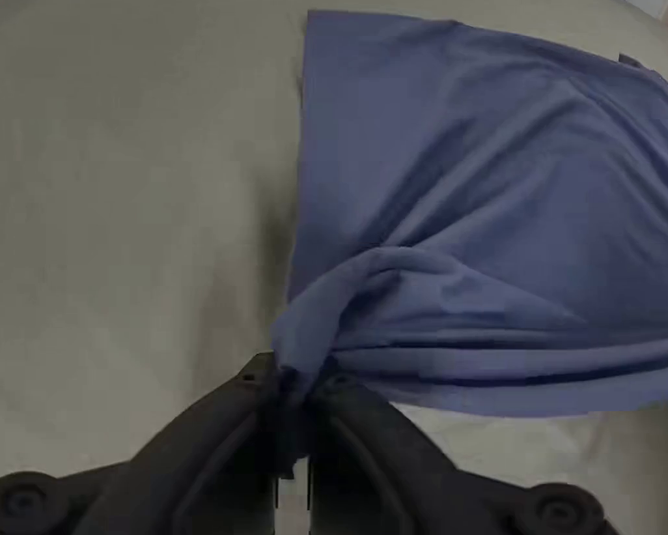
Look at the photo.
Prompt: Kindly provide the distance between the spot at pixel x=232, y=45 and the spot at pixel x=429, y=43. Answer in cm. Return JSON.
Response: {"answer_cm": 19.6}

Prompt: Kindly provide the distance between the spot at pixel x=213, y=259 and the spot at pixel x=122, y=131. Answer in cm. Return JSON.
Response: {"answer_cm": 14.6}

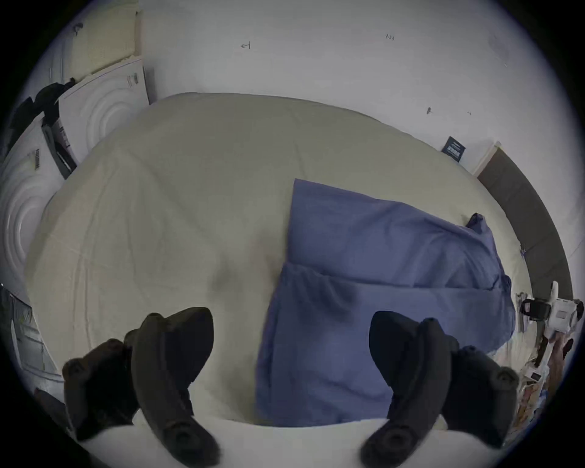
Prompt: Kindly provide the distance between the spot at pixel x=388, y=194 and the spot at pixel x=250, y=366. Answer in cm. Return JSON.
Response: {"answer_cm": 34.1}

Prompt: Kindly provide the distance between the spot at pixel x=312, y=100 and the spot at pixel x=385, y=143. Answer in cm. Return JSON.
Response: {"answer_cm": 45.7}

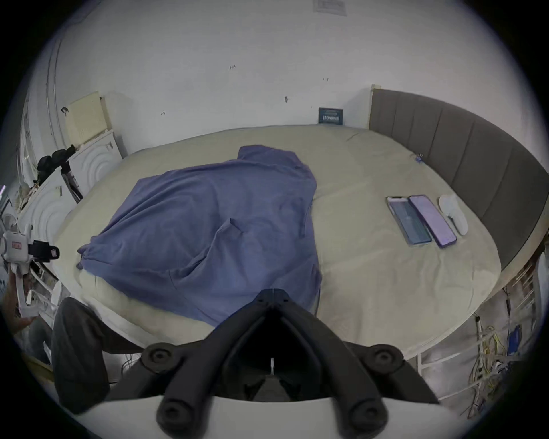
Prompt: Kindly provide the distance between the spot at pixel x=279, y=187 and the spot at pixel x=383, y=201. Answer in cm. Return JSON.
Response: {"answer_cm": 24.7}

Prompt: Kindly provide the distance between the spot at pixel x=240, y=193 and the spot at pixel x=157, y=145. Answer in cm. Return JSON.
Response: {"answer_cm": 133.1}

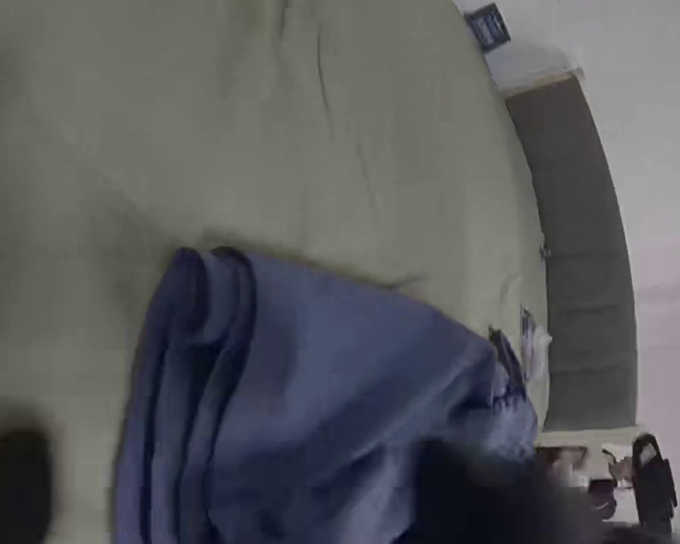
Prompt: Kindly provide the distance between the spot at pixel x=59, y=26 and the spot at pixel x=560, y=238. Answer in cm. Return JSON.
Response: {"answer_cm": 125.6}

Prompt: Kindly provide the distance between the spot at pixel x=438, y=122 and the spot at pixel x=151, y=98. Answer in cm. Return JSON.
Response: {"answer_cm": 31.7}

